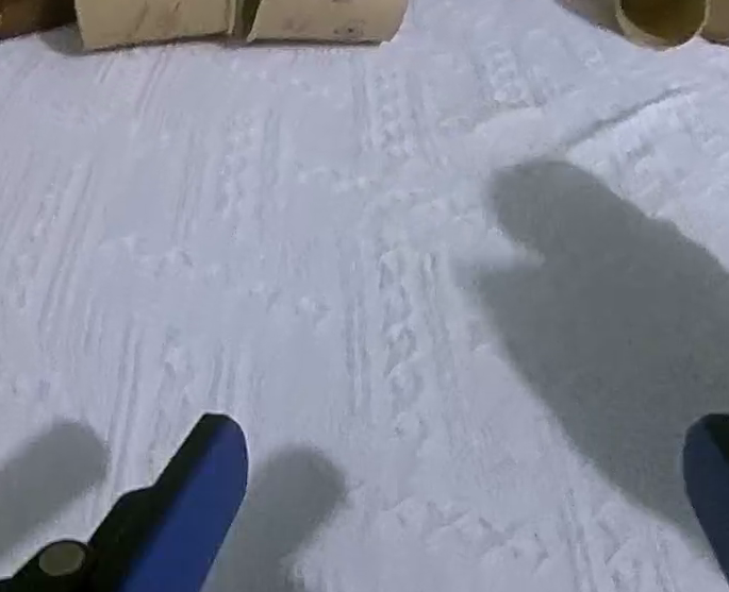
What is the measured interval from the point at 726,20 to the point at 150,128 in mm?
465

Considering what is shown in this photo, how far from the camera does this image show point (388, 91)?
0.340m

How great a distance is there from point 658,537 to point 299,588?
0.117 m

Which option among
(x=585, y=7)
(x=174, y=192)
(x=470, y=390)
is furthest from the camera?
(x=585, y=7)

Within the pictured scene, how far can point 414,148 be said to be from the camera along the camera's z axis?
31.0cm

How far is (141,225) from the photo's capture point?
249 millimetres

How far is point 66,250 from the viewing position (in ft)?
0.768

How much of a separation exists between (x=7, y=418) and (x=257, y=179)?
14.6cm

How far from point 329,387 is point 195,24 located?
0.718ft

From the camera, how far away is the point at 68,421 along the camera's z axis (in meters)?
0.190

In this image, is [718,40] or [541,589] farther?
[718,40]

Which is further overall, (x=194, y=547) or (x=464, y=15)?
(x=464, y=15)

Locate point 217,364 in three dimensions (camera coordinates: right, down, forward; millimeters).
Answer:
(-49, 23, 215)

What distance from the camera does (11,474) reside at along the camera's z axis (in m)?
0.174

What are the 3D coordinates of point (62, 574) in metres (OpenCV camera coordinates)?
(-0.042, 0.038, 0.076)

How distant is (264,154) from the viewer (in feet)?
0.950

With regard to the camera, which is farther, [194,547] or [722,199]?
[722,199]

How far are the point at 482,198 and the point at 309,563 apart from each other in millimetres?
183

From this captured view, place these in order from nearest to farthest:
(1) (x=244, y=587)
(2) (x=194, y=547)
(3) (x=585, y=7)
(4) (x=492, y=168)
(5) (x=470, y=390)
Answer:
(2) (x=194, y=547)
(1) (x=244, y=587)
(5) (x=470, y=390)
(4) (x=492, y=168)
(3) (x=585, y=7)

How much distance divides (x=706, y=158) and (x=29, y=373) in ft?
1.218

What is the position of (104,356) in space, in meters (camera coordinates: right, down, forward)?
(-0.088, 0.021, 0.209)

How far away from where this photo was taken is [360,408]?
0.212m

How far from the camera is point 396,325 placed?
23.8 centimetres
